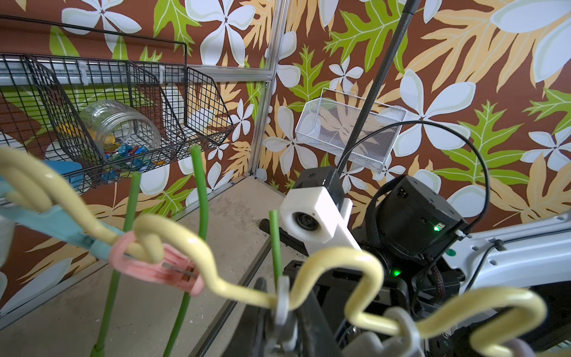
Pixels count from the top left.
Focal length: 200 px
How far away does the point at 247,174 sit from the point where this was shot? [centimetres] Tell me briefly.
90.9 centimetres or so.

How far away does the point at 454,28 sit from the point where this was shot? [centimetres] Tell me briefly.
45.9 centimetres or so.

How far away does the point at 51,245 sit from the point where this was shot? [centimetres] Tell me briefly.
38.1 centimetres or so.

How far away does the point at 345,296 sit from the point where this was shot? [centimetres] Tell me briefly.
14.1 centimetres or so.

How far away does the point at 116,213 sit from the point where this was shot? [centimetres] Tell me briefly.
46.5 centimetres or so.

